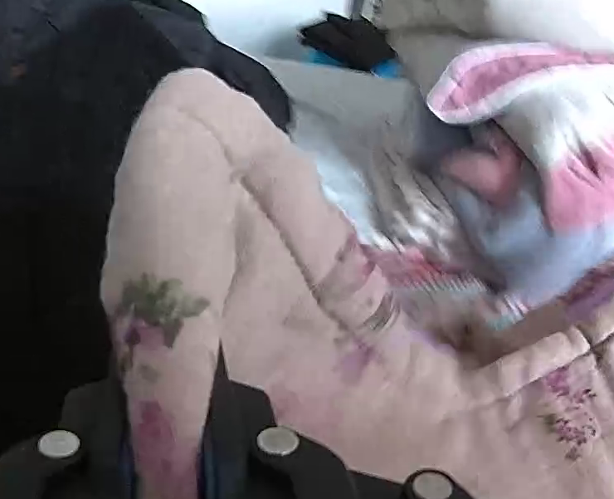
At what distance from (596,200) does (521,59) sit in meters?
0.17

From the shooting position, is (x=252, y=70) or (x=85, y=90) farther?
(x=252, y=70)

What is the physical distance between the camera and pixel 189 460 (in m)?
0.08

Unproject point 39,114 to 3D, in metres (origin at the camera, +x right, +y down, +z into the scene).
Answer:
(-0.257, -0.134, 0.438)

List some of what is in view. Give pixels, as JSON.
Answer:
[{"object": "floral garment", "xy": [558, 441]}]

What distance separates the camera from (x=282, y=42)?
1.97 meters

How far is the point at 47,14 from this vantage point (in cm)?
53.0

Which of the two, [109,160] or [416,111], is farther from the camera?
[416,111]

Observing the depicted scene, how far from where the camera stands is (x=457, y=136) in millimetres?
613

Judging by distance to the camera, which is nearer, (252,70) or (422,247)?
(422,247)

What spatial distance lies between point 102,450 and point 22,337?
217mm

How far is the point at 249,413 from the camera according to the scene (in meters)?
0.09

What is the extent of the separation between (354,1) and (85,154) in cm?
190.0

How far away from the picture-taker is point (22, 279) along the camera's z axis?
0.28 m

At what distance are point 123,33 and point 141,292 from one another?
53.2cm

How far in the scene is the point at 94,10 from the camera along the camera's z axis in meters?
0.53

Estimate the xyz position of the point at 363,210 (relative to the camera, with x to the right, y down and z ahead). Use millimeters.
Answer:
(76, -50, 671)

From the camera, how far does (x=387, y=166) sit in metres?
0.76
